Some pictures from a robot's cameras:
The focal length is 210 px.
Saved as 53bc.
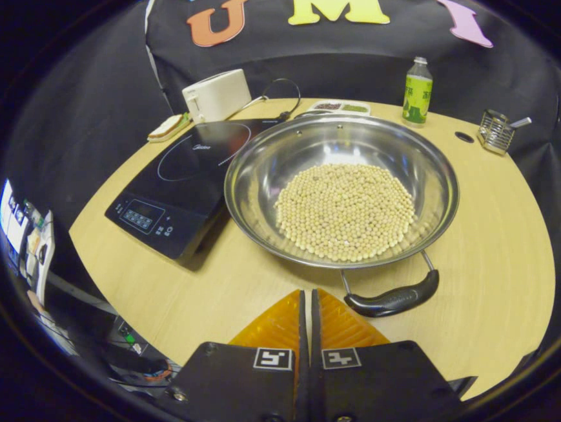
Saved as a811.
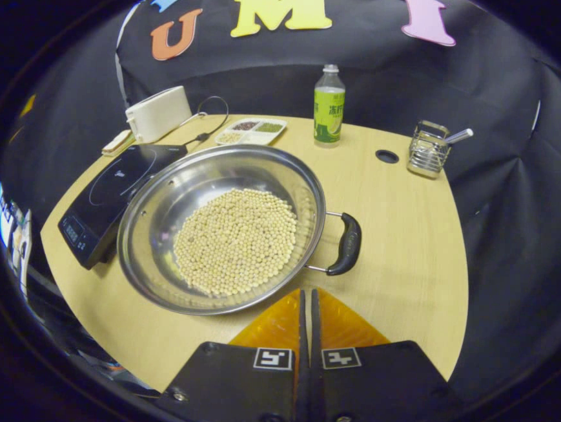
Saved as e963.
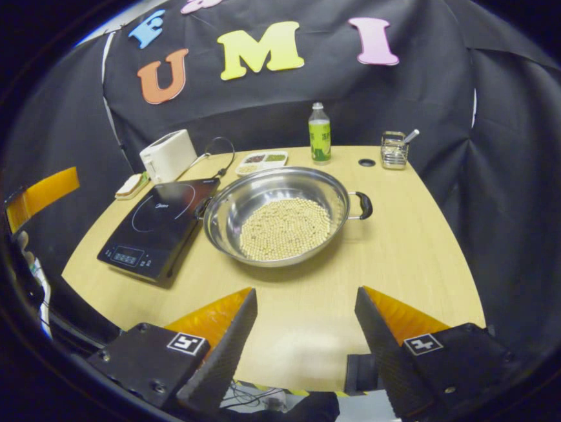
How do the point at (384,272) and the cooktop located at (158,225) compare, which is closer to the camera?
the point at (384,272)
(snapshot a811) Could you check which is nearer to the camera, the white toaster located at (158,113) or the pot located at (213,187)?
the pot
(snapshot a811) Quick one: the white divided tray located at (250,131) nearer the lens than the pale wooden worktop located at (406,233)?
no
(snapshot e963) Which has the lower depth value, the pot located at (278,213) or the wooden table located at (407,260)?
the wooden table
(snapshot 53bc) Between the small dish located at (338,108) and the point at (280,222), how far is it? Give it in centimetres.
~42.5 cm
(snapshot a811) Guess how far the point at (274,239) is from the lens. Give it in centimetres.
~26.2 cm
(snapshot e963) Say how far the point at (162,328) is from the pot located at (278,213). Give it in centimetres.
~38.6 cm
